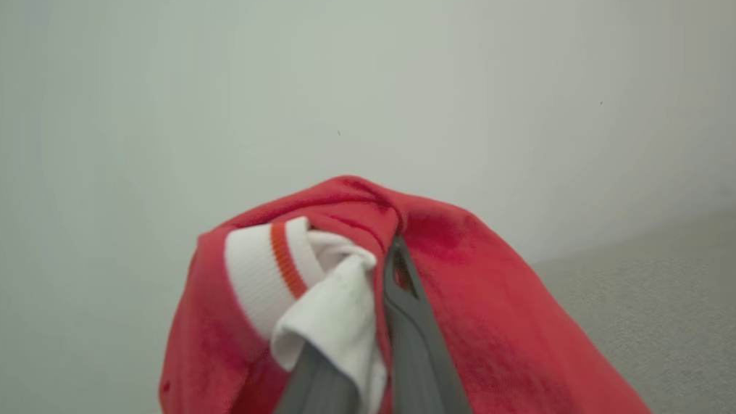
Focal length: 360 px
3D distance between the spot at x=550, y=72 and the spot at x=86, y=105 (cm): 87
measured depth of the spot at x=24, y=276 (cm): 69
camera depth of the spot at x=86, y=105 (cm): 64
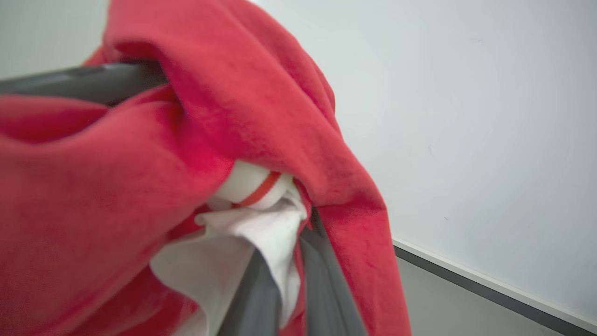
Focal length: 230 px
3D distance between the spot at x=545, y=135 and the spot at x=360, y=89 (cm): 41
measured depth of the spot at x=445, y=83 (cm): 49
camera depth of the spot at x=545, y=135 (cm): 41
